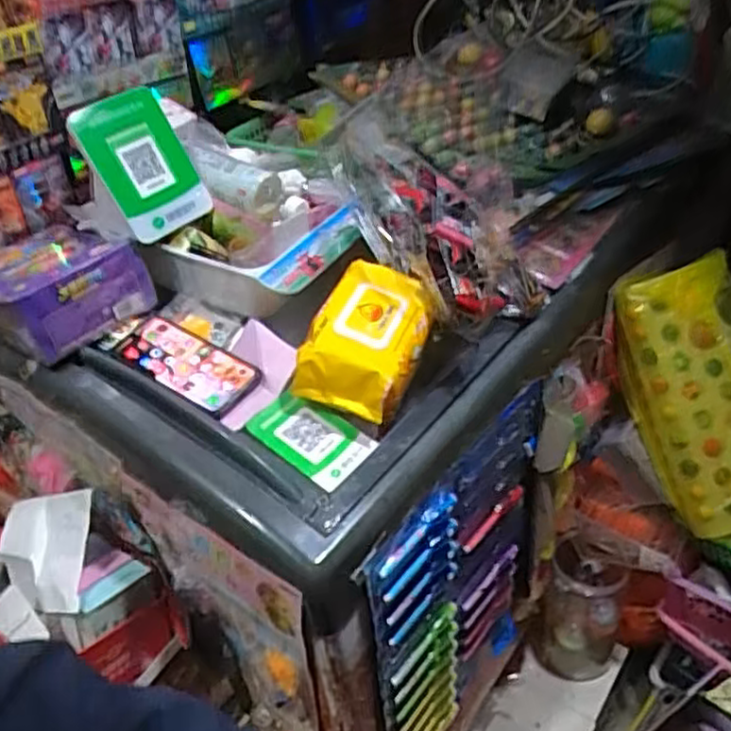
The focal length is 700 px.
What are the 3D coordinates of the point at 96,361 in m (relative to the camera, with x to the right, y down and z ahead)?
(-0.290, -0.005, 0.759)

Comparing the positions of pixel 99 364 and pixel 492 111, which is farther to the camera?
pixel 492 111

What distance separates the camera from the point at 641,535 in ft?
3.718

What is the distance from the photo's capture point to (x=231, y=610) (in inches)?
29.35

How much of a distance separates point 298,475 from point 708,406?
672 mm

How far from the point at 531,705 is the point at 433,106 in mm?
1012

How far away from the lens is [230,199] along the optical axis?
826mm

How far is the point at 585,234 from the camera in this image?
106.3 cm

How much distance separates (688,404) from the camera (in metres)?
1.035

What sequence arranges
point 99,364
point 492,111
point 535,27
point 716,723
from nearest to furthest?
point 99,364
point 716,723
point 492,111
point 535,27

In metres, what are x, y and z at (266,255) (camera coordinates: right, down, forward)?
(-0.108, -0.120, 0.771)

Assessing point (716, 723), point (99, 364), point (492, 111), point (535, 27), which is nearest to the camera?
point (99, 364)

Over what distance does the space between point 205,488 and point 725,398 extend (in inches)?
30.72

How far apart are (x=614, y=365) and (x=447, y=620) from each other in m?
0.464

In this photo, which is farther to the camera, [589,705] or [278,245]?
[589,705]

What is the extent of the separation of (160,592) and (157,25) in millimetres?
655

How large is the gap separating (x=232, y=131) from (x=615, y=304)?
62.7 centimetres

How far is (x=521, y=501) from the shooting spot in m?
0.933

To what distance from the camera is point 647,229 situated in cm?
115.1

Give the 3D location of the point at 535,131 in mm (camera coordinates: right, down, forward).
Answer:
(276, -379, 1140)

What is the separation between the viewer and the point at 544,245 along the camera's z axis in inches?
39.76

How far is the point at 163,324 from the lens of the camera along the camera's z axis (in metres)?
0.778
